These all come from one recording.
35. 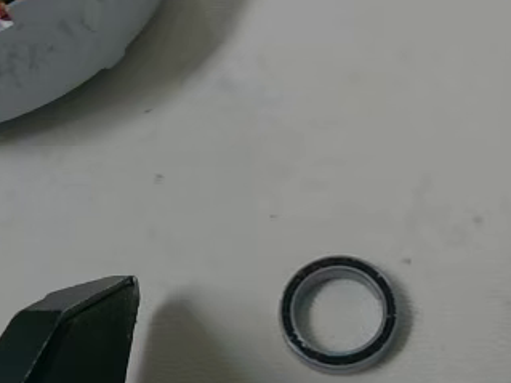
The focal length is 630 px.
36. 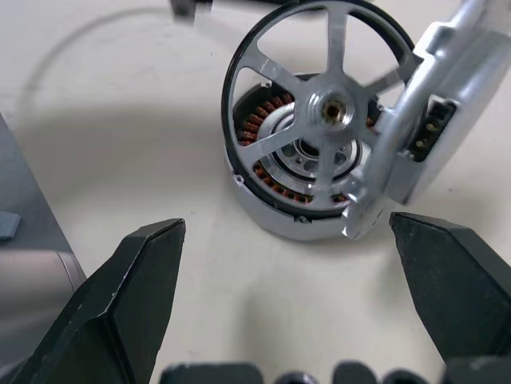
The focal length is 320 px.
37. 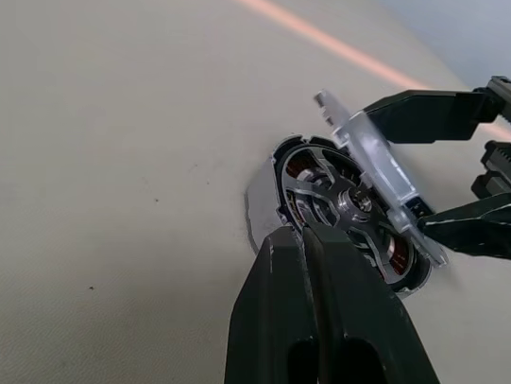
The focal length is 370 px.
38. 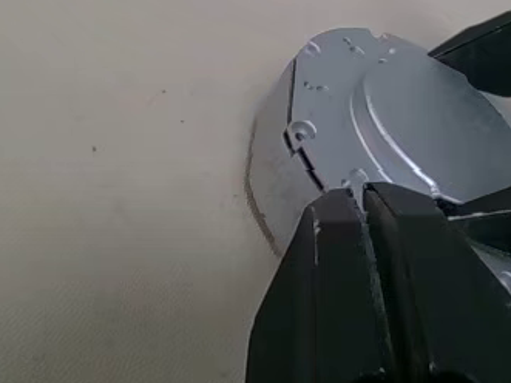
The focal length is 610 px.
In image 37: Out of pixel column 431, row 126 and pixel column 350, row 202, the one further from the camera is pixel column 431, row 126.
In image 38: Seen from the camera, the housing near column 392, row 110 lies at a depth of sixteen centimetres.
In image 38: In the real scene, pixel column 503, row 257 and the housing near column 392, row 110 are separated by five centimetres, point to point.
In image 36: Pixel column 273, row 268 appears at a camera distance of seventeen centimetres.
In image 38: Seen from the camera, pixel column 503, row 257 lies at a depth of thirteen centimetres.
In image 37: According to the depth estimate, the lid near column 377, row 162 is sixteen centimetres from the camera.
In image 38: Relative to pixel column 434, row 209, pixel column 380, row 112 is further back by seven centimetres.
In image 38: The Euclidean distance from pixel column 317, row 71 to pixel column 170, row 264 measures six centimetres.
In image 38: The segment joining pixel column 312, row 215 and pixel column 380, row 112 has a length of eight centimetres.
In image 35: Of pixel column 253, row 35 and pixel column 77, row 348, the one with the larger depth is pixel column 253, row 35.
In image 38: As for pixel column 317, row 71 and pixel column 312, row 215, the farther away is pixel column 317, row 71.
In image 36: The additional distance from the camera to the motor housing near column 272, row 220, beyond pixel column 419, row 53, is seven centimetres.
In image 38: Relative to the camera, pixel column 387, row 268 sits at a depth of seven centimetres.
